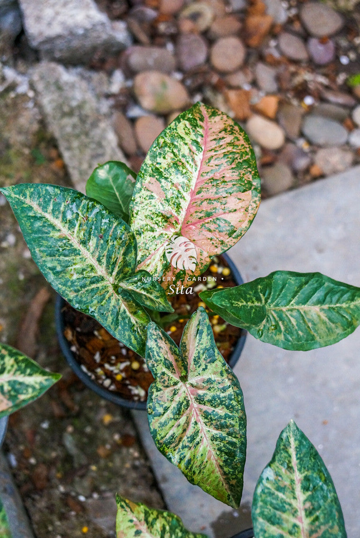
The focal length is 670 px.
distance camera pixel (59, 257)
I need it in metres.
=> 0.381 m from the camera.
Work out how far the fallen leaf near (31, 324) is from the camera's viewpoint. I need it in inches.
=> I'd say 21.9 in.
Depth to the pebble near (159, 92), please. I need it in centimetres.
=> The pebble near (159, 92) sits about 61.5 cm away.
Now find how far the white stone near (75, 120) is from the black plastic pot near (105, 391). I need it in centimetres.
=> Approximately 24.8 cm.
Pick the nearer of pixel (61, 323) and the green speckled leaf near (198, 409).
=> The green speckled leaf near (198, 409), by the look of it.
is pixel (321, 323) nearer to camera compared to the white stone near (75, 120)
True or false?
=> True.
